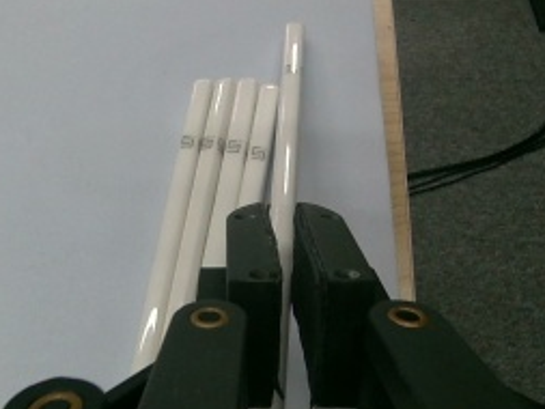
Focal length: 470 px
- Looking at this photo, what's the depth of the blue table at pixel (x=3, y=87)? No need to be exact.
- about 7 inches
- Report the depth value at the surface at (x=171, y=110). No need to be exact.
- about 7 inches
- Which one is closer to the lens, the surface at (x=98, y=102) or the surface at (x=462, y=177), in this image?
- the surface at (x=98, y=102)
